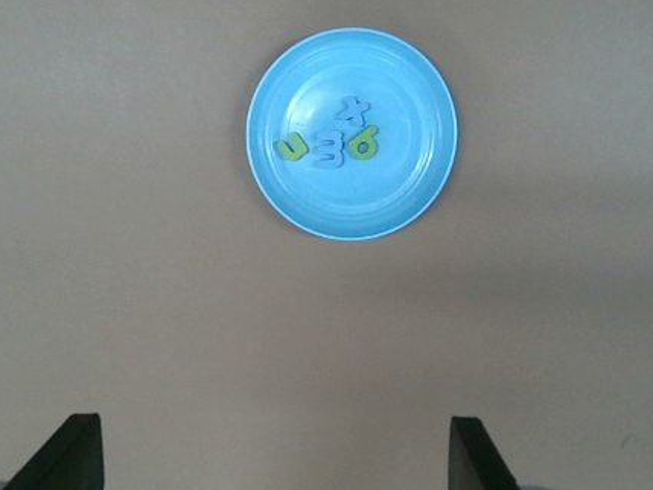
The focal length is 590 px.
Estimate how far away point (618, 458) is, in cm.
64.4
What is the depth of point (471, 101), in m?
0.577
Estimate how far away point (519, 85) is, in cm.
57.4
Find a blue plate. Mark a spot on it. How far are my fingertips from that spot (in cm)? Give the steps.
Where the fingertips would meet: pixel (275, 450), depth ≈ 16.4 cm
Blue plate: pixel (353, 114), depth ≈ 57.2 cm
Ahead = object depth - fingertip depth = 57.2 - 16.4 = 40.8 cm
Right of the fingertips ≈ 5.1 cm
Down from the fingertips ≈ -17.1 cm
Total distance = √(ahead² + right² + down²) = √(40.8² + 5.1² + (-17.1)²) = 44.5 cm
